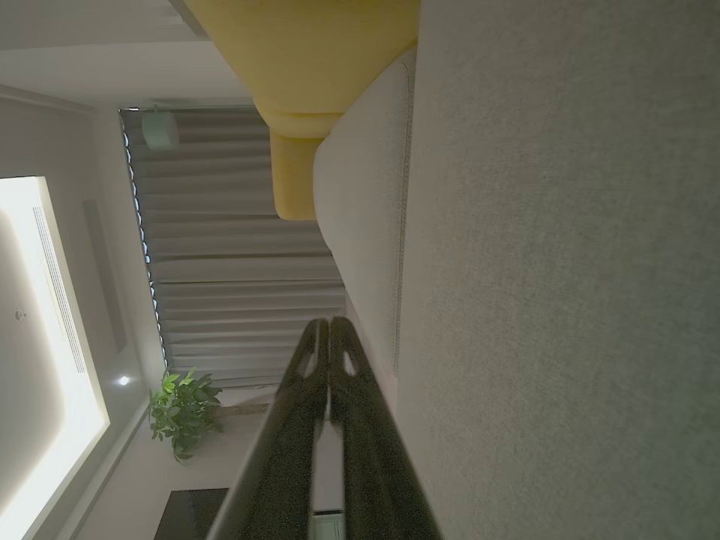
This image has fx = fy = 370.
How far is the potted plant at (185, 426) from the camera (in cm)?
337.7
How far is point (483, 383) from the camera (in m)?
0.225
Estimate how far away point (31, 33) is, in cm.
148.3
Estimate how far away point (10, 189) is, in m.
2.128
